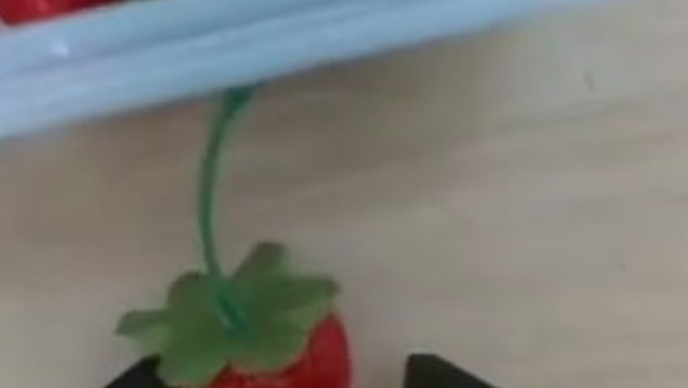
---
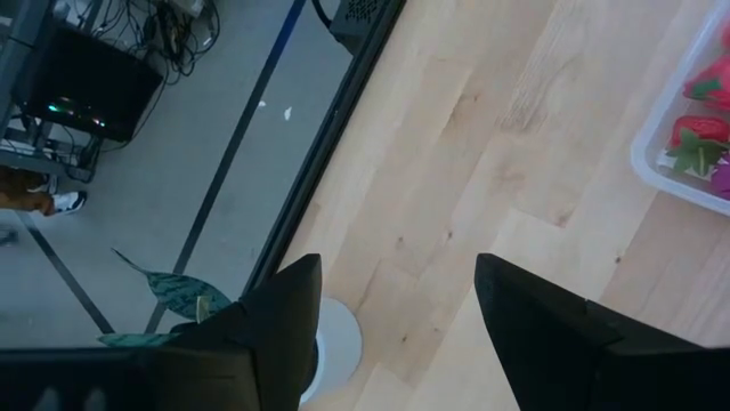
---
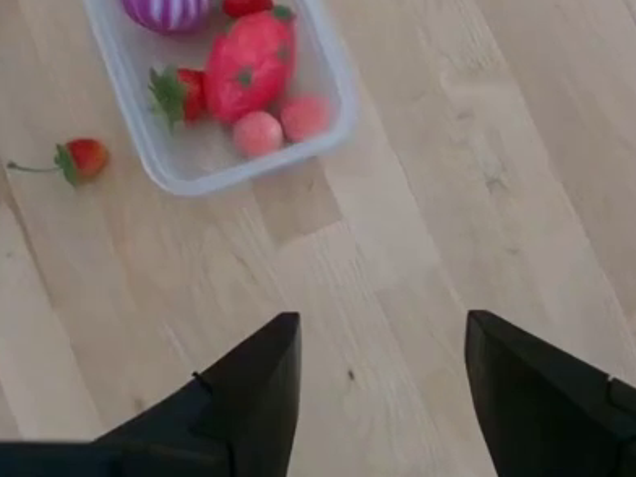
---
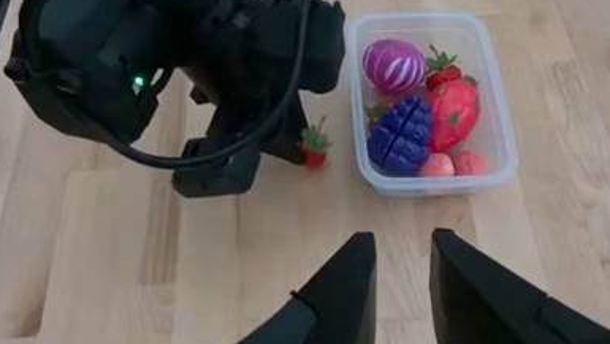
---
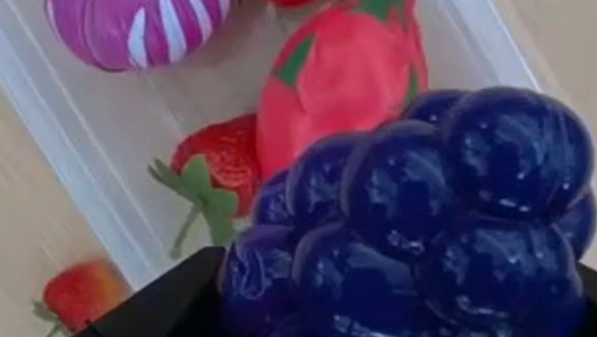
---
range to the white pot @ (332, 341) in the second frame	33.8 cm
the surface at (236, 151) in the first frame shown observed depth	12.0 cm
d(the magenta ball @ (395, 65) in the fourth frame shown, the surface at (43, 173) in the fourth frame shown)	30.5 cm
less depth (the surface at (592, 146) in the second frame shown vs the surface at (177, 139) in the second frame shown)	the surface at (592, 146) in the second frame shown
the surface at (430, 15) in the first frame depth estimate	7.3 cm
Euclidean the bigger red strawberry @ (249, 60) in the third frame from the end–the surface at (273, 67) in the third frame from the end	1.5 cm
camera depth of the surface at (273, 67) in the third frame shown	30.2 cm
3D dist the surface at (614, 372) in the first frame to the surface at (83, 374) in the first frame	7.9 cm
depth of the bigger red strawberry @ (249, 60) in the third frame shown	29.6 cm
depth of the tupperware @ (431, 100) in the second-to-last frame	40.7 cm
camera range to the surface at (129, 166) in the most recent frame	23.1 cm
